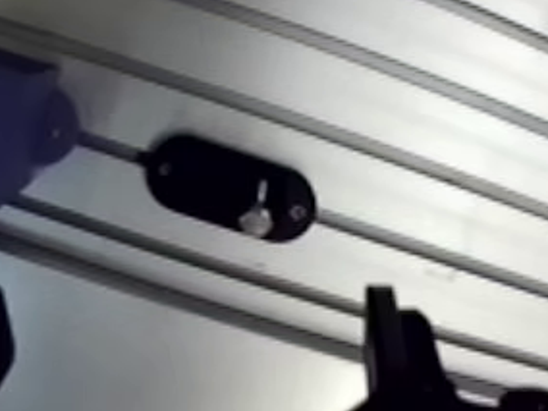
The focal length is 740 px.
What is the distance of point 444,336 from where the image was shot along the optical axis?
1.587 ft

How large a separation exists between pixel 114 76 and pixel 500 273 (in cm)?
27.8

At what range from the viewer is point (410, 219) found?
1.500 feet

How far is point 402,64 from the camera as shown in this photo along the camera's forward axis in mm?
443

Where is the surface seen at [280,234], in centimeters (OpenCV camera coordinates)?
(0.4, 1.7, 44.1)

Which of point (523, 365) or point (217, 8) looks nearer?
point (217, 8)

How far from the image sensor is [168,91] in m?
0.434

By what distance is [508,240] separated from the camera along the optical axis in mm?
463

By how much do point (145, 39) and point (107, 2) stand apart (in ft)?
0.107

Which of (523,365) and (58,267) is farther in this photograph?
(523,365)

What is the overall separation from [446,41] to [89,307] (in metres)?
0.274

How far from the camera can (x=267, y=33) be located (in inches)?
16.88

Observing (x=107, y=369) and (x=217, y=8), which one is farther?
(x=107, y=369)

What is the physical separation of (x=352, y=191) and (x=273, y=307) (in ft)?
0.292

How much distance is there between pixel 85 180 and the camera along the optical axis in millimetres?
444

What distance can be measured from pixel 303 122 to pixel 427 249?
114 millimetres

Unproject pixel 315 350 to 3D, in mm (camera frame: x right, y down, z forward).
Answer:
(26, 91, 461)

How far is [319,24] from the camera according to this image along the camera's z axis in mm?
428

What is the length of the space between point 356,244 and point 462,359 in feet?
0.371

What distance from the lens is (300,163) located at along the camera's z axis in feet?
1.466

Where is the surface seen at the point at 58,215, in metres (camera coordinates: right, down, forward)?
(-0.135, 0.006, 0.453)
